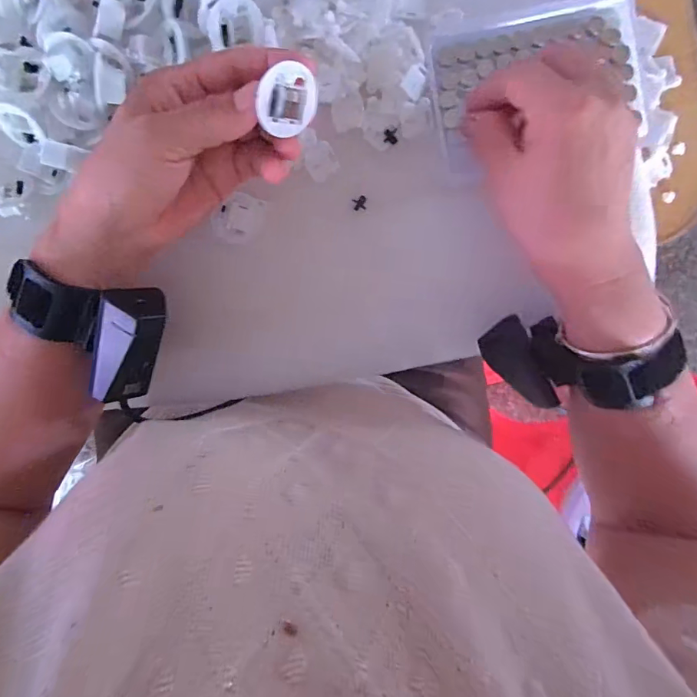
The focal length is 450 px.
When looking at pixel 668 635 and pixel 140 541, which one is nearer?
pixel 140 541

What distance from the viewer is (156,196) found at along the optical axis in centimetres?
22.2

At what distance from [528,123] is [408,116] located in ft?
0.265

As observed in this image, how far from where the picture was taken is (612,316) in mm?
256

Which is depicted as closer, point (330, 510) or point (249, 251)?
point (330, 510)

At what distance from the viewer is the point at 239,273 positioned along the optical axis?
30.4 cm

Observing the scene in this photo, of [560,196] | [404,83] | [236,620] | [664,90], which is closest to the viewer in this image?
[236,620]

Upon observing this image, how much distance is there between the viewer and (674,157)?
1.066 feet

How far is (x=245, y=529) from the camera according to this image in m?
0.195

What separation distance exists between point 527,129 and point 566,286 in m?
0.084

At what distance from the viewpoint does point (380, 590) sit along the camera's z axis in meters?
0.191

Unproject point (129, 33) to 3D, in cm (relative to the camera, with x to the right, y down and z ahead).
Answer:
(-13.5, -19.2, 25.6)

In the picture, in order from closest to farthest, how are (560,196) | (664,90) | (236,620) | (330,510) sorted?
(236,620) < (330,510) < (560,196) < (664,90)

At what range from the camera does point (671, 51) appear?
0.318 metres

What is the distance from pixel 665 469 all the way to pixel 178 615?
0.284 m

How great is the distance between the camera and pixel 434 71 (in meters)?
0.287

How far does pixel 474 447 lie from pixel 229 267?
0.191 meters

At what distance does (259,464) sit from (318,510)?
0.036 m

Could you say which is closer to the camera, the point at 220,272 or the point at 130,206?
the point at 130,206

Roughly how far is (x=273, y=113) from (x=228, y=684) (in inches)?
9.36

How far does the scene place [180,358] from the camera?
311 millimetres

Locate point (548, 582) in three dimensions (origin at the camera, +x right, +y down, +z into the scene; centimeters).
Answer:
(8.1, 9.7, 20.3)

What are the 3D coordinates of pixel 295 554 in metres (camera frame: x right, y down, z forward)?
(-0.025, 0.089, 0.195)
